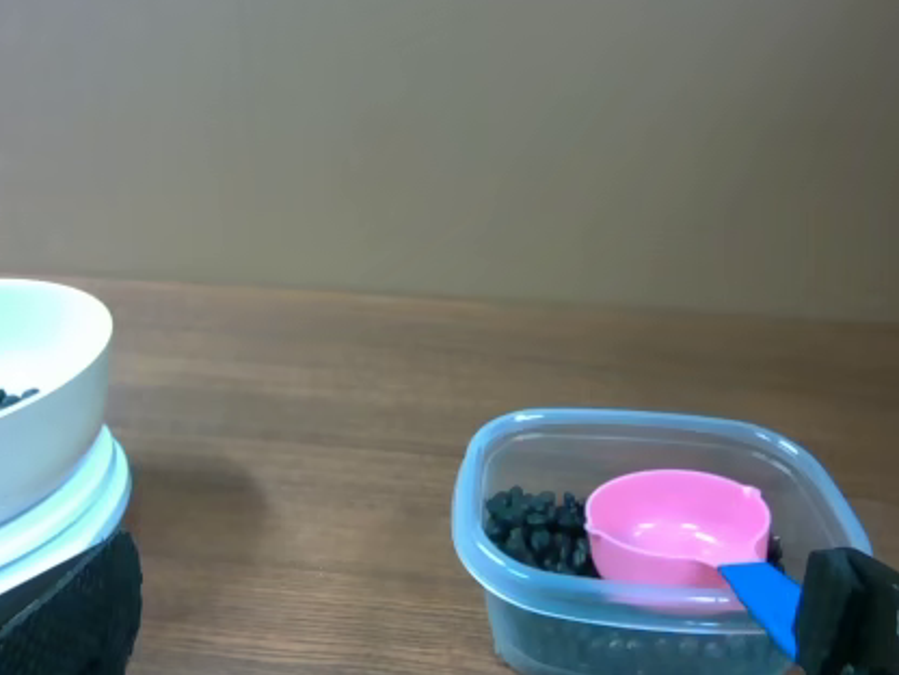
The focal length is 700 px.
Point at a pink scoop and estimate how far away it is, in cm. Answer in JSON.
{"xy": [677, 522], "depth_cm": 31.2}
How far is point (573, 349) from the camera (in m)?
0.560
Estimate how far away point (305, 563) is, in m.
0.342
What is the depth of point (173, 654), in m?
0.293
